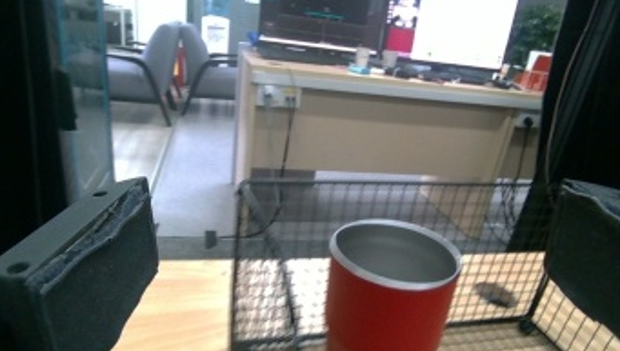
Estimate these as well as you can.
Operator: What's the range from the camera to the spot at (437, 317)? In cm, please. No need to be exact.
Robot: It's 24 cm away.
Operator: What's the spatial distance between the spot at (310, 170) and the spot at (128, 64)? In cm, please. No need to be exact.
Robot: Estimated: 209 cm.
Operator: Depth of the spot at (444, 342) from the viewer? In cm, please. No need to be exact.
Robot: Roughly 38 cm from the viewpoint.
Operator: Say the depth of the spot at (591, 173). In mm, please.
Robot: About 1418 mm.
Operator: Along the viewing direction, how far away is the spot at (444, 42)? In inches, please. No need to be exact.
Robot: It's 78 in away.
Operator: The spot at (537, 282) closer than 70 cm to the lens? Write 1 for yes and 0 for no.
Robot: 1
